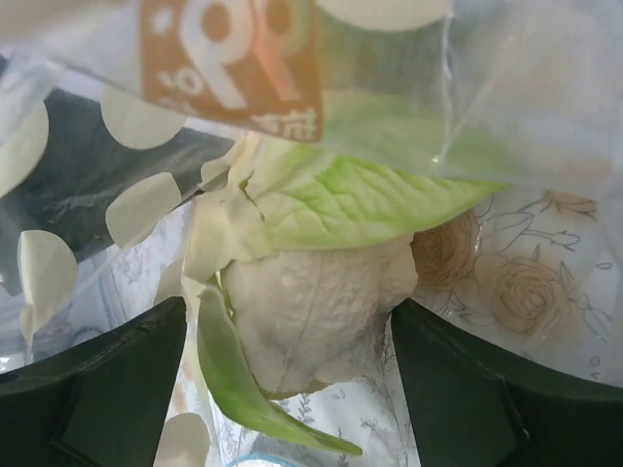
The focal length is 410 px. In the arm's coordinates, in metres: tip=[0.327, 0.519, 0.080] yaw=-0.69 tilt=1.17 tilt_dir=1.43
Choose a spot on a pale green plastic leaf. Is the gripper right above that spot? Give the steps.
Pale green plastic leaf: pixel (240, 399)
Where the gripper would land: (288, 305)
Offset right in the picture ≈ 0.001 m
Offset up in the picture ≈ -0.029 m
Picture right, in the arm's axes = (cos(yaw), sin(yaw)) = (cos(-0.69), sin(-0.69)) = (0.771, -0.637)
Picture up, in the arm's axes = (-sin(yaw), cos(yaw)) = (0.637, 0.771)
Move = offset right × picture right + offset up × picture up = 0.001 × (0.771, -0.637) + (-0.029) × (0.637, 0.771) = (-0.018, -0.023) m
Target = tip + move = (0.327, 0.519) + (-0.018, -0.023) = (0.309, 0.496) m
Distance to move = √((-0.018)² + (-0.023)²) = 0.029 m
Lined up (within 0.02 m)? 0.029 ≥ 0.02, so no
